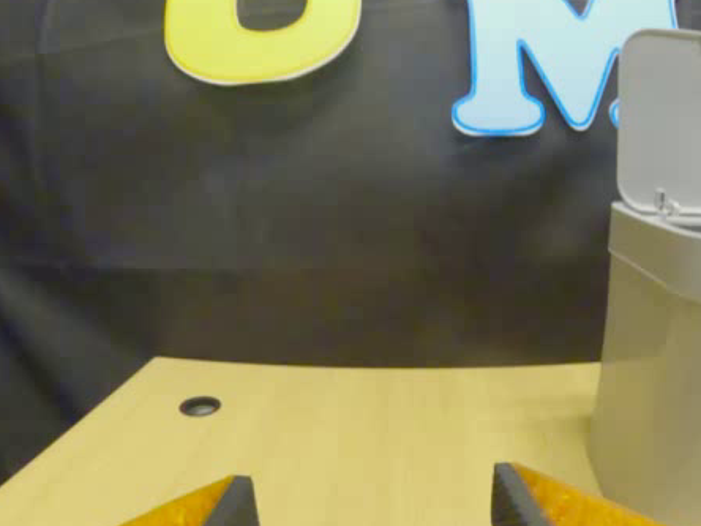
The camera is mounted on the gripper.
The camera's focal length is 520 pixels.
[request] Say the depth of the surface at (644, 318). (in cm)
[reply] Maybe 36.9 cm.
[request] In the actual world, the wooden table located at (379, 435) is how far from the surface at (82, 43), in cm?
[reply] That's roughly 82.8 cm.
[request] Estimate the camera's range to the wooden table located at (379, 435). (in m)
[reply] 0.574 m or so.
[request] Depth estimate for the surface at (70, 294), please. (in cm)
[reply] About 81.6 cm from the camera.
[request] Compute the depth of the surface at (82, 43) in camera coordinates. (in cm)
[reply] 69.6 cm.
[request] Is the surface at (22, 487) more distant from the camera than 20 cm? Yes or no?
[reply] yes
